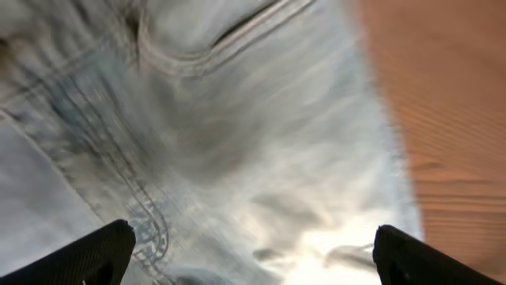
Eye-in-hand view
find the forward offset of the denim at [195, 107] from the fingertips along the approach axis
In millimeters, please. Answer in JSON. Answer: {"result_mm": 83}
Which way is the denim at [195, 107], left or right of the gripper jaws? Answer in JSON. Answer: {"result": "left"}
